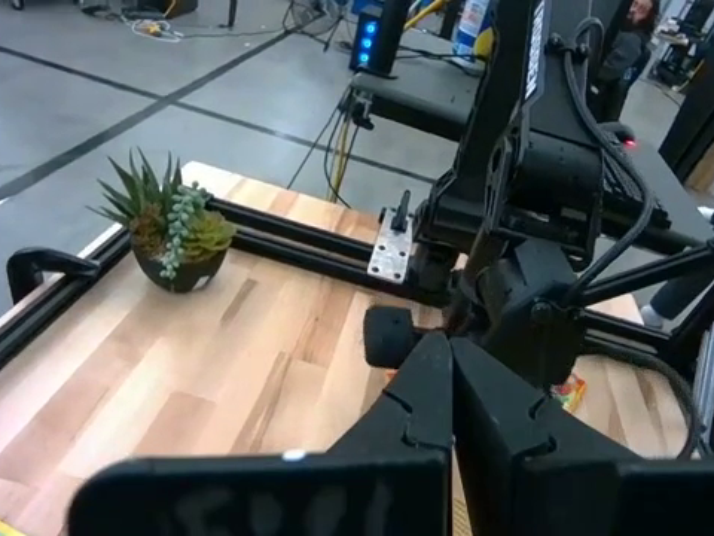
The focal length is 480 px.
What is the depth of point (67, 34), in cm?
314.5
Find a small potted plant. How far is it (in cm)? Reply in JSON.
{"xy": [183, 233], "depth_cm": 50.9}
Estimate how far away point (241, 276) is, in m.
0.595
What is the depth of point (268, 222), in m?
0.666
